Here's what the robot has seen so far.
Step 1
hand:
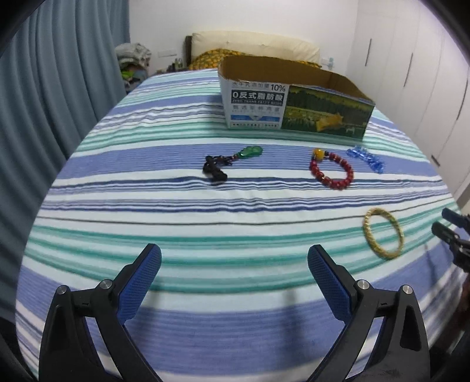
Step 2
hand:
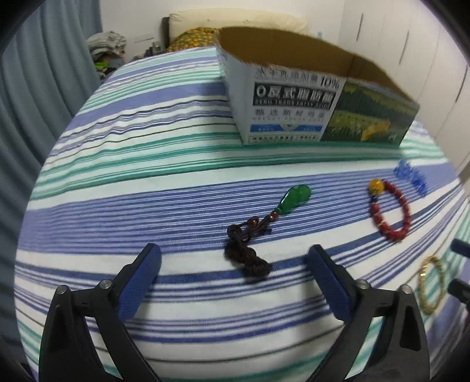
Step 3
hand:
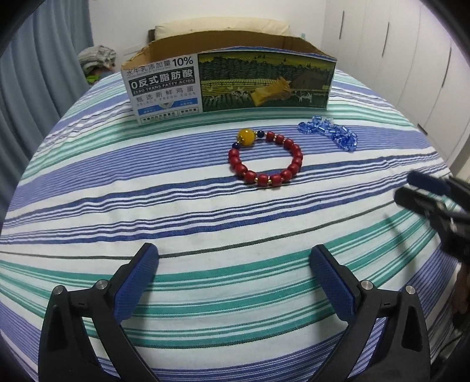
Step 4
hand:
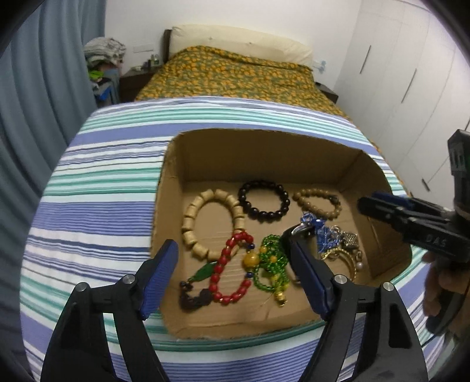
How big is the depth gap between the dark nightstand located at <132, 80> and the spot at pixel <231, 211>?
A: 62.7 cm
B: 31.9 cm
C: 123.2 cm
C
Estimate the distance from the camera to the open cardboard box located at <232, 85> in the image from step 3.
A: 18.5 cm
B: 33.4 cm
A
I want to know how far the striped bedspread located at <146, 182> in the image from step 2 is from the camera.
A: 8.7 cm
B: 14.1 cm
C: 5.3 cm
B
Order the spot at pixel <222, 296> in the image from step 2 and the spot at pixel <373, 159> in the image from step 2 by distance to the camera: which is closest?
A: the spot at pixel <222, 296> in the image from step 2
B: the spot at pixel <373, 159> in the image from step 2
A
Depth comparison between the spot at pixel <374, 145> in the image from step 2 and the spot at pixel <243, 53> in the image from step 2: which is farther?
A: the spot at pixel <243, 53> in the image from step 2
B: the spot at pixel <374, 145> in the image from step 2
A
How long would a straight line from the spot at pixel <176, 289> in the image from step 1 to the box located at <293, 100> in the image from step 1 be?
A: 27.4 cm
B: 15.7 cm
A
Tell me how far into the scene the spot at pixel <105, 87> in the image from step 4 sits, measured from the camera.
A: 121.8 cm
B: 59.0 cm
A
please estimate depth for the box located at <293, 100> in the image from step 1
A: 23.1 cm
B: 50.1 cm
A
